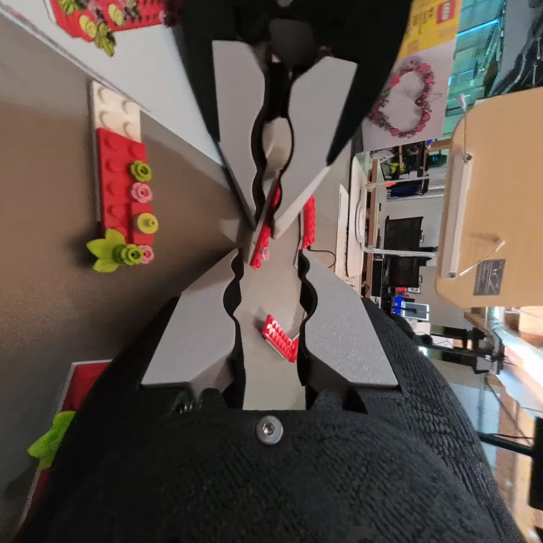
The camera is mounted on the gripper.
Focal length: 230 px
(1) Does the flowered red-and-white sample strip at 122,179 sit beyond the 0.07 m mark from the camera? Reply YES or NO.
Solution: YES.
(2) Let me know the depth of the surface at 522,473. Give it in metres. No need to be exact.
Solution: About 4.25 m.
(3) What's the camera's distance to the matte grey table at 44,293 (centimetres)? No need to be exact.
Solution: About 7 cm.
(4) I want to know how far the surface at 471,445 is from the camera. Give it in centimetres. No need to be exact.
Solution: About 5 cm.
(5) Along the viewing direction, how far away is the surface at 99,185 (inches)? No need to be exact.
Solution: About 3 in.
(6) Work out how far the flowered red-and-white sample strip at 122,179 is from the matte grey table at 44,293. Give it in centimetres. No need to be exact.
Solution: About 5 cm.
